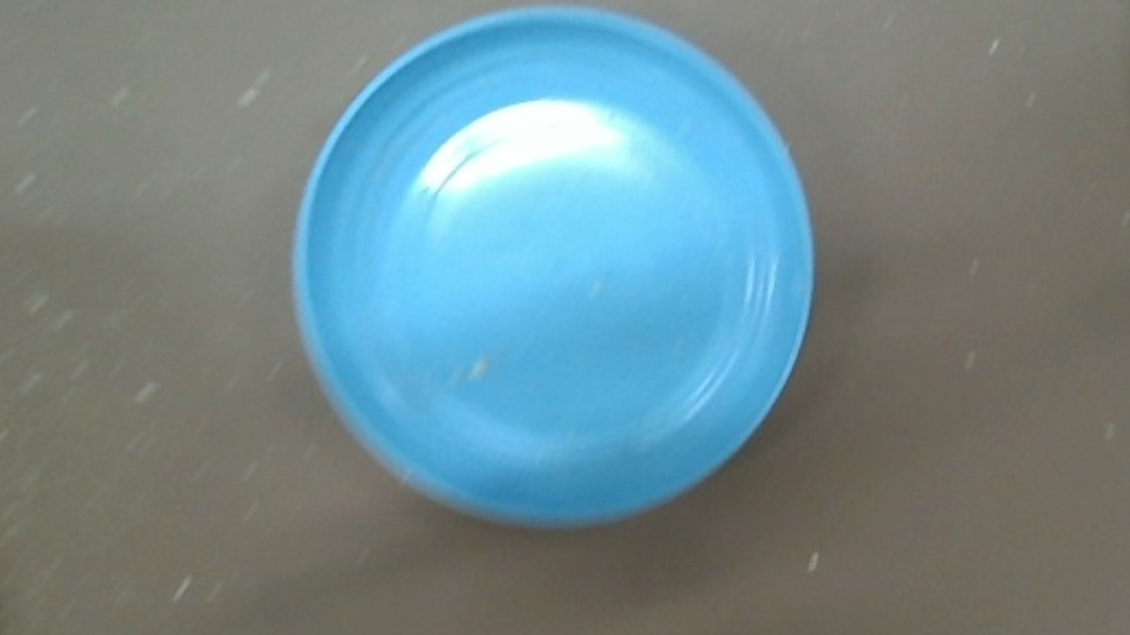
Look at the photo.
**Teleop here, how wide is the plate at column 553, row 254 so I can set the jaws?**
0.20 metres

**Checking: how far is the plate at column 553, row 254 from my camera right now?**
0.34 metres

